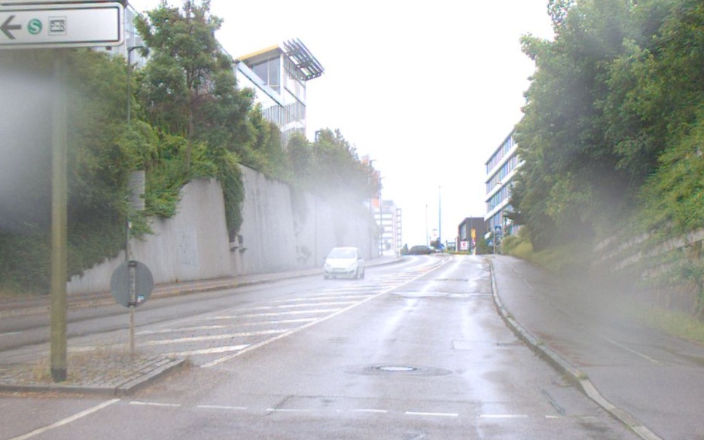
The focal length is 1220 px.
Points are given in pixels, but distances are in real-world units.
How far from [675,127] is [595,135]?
22.9ft

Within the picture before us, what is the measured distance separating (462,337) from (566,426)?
11.5 metres

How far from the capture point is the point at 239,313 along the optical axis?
29.4 m

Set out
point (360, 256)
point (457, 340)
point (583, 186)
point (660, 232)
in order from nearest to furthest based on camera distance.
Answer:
point (457, 340), point (660, 232), point (583, 186), point (360, 256)

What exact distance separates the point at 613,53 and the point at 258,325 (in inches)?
804

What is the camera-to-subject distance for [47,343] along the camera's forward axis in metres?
20.5

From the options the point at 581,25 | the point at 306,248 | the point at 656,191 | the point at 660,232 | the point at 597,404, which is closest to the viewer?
the point at 597,404

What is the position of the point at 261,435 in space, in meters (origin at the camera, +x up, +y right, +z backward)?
(-1.75, -0.77, -10.28)

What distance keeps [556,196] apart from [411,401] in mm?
46336

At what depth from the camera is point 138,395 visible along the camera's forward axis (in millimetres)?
13012

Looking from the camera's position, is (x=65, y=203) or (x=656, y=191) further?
(x=65, y=203)

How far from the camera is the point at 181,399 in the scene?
12577 millimetres

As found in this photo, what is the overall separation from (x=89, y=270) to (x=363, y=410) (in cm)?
2930

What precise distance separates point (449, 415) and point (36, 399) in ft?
14.3

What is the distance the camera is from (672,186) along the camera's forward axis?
33.8m

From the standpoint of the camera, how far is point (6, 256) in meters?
36.6

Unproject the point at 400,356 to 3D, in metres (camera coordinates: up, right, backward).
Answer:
(-1.93, 0.72, -17.91)

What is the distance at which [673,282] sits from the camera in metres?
28.7

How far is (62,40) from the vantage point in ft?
44.1

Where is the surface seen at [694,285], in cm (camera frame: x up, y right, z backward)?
(-134, 734, -2610)

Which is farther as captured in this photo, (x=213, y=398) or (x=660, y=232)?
(x=660, y=232)

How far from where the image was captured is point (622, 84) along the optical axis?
1471 inches

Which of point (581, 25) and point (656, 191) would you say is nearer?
point (656, 191)
